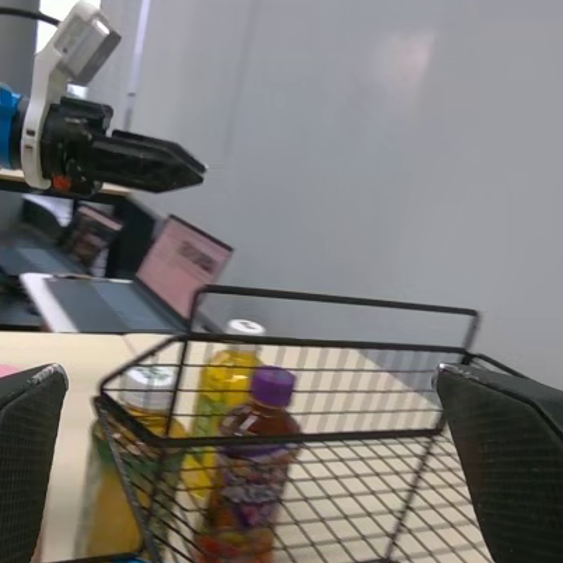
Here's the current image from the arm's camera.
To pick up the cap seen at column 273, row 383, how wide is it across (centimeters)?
2.6 cm.
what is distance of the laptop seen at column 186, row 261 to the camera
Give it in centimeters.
123.4 cm.
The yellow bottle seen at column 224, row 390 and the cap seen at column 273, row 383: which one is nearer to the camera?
The cap.
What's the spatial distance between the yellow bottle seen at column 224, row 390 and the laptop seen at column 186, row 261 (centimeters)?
86.1 cm.
